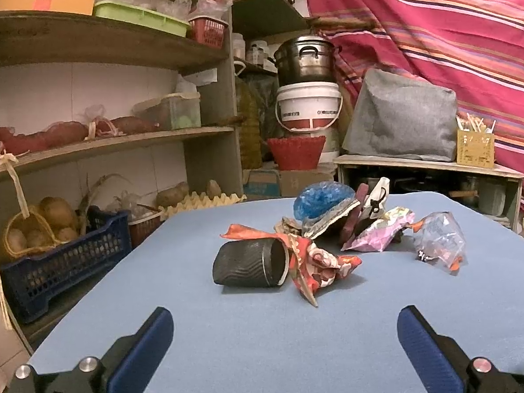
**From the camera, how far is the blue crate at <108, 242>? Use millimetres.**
roughly 518 mm

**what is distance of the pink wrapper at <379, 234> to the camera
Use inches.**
roughly 14.9 in

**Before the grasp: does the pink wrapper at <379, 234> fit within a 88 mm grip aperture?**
yes

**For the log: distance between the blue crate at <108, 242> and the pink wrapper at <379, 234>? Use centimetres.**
roughly 55.3 cm

